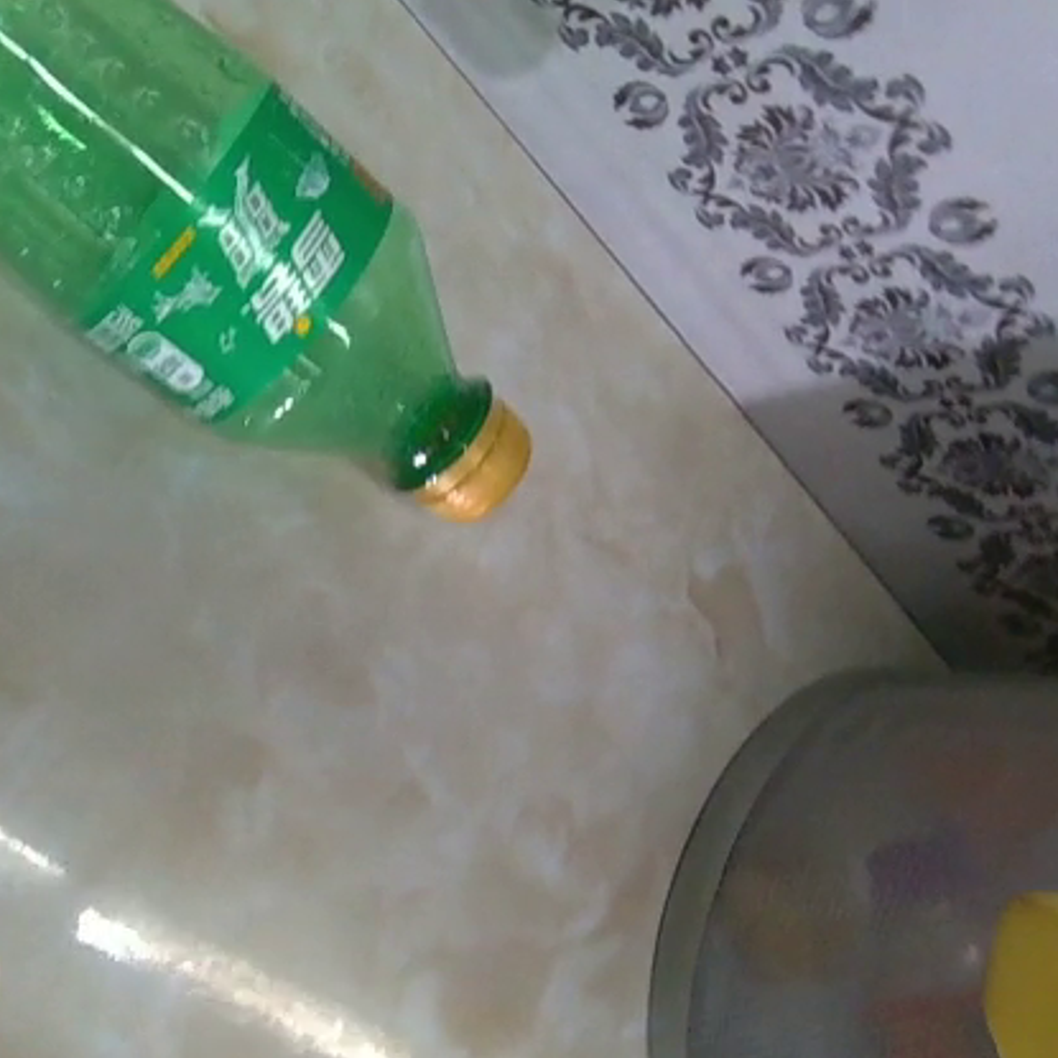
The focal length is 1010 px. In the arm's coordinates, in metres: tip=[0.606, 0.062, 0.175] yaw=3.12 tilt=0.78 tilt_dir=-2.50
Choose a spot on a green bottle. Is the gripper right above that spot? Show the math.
Green bottle: at (24, 90)
Going straight down, the gripper lands at: (47, 722)
Gap right in the picture ≈ -0.016 m
Gap up in the picture ≈ 0.114 m
Picture right, in the arm's axes = (cos(yaw), sin(yaw)) = (cos(3.12), sin(3.12)) = (-1.000, 0.022)
Picture up, in the arm's axes = (-sin(yaw), cos(yaw)) = (-0.022, -1.000)
Move = gap right * picture right + gap up * picture up = -0.016 * (-1.000, 0.022) + 0.114 * (-0.022, -1.000) = (0.013, -0.114) m
Target = tip + move = (0.606, 0.062) + (0.013, -0.114) = (0.619, -0.052) m
Length of the move = sqrt(0.013^2 + (-0.114)^2) = 0.115 m
Lined up (within 0.02 m)? 0.115 >= 0.02, so no
